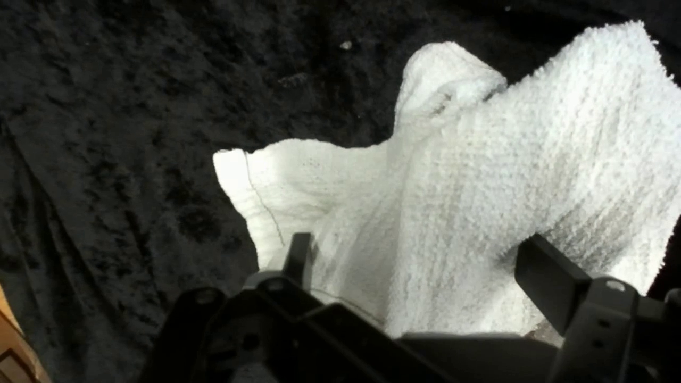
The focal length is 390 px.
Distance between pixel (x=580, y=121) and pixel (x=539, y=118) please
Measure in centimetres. 1.4
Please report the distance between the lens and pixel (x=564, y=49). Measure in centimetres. 13.3
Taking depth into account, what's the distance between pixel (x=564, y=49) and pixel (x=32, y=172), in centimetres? 25.2
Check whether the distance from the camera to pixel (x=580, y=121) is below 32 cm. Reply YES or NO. YES
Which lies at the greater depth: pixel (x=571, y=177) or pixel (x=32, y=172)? pixel (x=32, y=172)
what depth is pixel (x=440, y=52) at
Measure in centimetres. 15.9
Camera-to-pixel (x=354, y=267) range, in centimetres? 15.5
